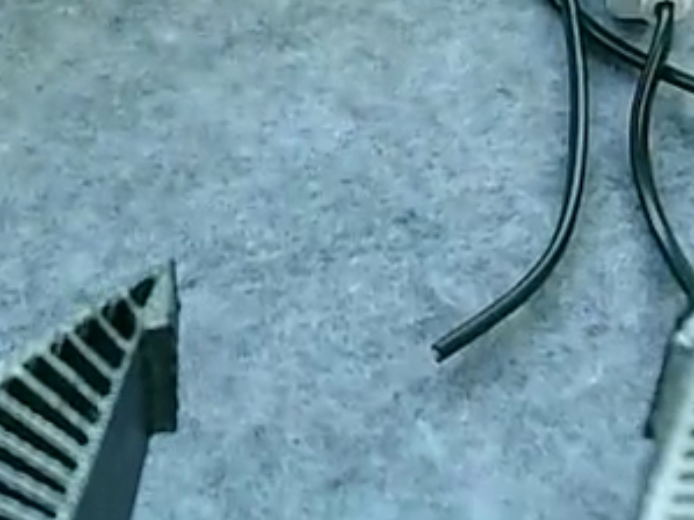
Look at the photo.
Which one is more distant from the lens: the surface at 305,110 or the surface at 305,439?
surface at 305,110
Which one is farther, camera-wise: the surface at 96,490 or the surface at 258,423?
surface at 258,423
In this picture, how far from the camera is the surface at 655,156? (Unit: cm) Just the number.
23.7
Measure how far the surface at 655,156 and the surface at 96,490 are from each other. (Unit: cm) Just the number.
17.0
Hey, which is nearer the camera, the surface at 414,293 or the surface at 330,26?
surface at 414,293
